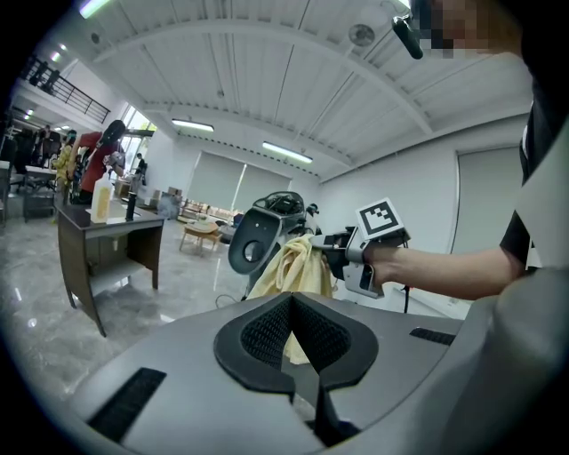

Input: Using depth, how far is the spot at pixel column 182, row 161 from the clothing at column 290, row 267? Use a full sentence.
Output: Going straight from the spot at pixel column 182, row 161 to the clothing at column 290, row 267 covers 16.4 feet.
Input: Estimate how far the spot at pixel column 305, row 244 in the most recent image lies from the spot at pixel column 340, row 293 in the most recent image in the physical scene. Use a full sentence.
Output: In the real scene, the spot at pixel column 340, row 293 in the most recent image and the spot at pixel column 305, row 244 in the most recent image are separated by 6.8 feet, point to point.
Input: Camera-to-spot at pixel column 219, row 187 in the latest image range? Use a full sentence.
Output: The spot at pixel column 219, row 187 in the latest image is at a depth of 12.1 feet.
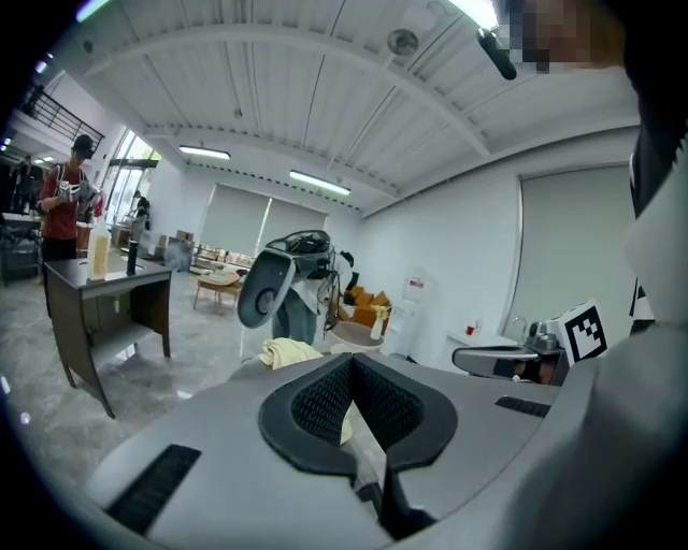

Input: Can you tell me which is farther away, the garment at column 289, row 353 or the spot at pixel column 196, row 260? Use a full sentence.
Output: Of the two, the garment at column 289, row 353 and the spot at pixel column 196, row 260, the farther is the spot at pixel column 196, row 260.
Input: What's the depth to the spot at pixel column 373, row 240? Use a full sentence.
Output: The spot at pixel column 373, row 240 is at a depth of 12.7 feet.
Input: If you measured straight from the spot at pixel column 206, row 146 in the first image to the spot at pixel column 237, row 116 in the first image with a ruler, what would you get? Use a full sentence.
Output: Measured in 3D, the distance from the spot at pixel column 206, row 146 in the first image to the spot at pixel column 237, row 116 in the first image is 6.4 feet.
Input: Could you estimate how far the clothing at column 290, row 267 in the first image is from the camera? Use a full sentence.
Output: The camera is separated from the clothing at column 290, row 267 in the first image by 0.9 feet.
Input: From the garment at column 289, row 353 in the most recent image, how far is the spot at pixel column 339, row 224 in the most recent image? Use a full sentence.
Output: Measured in 3D, the distance from the garment at column 289, row 353 in the most recent image to the spot at pixel column 339, row 224 in the most recent image is 14.0 feet.
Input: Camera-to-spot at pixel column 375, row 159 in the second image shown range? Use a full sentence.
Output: Measured from the camera, the spot at pixel column 375, row 159 in the second image shown is 7.6 feet away.
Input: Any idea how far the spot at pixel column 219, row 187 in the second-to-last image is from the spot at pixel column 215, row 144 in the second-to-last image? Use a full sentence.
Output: The distance of the spot at pixel column 219, row 187 in the second-to-last image from the spot at pixel column 215, row 144 in the second-to-last image is about 4.6 feet.
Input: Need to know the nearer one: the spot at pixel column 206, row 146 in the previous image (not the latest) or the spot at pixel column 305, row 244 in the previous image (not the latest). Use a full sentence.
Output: Of the spot at pixel column 206, row 146 in the previous image (not the latest) and the spot at pixel column 305, row 244 in the previous image (not the latest), the lower depth value goes to the spot at pixel column 305, row 244 in the previous image (not the latest).
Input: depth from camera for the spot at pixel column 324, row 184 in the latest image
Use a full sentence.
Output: The camera sees the spot at pixel column 324, row 184 in the latest image at a depth of 9.2 feet.
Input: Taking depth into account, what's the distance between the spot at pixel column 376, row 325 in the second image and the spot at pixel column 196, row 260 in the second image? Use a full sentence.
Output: As the crow flies, the spot at pixel column 376, row 325 in the second image to the spot at pixel column 196, row 260 in the second image is 15.2 feet.
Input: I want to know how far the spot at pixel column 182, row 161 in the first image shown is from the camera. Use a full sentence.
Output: The estimated depth of the spot at pixel column 182, row 161 in the first image shown from the camera is 11.0 feet.
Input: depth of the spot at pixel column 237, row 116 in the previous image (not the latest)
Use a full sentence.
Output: The spot at pixel column 237, row 116 in the previous image (not the latest) has a depth from the camera of 7.4 feet.
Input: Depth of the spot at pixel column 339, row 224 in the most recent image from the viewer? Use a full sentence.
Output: The z-distance from the camera to the spot at pixel column 339, row 224 in the most recent image is 14.2 feet.
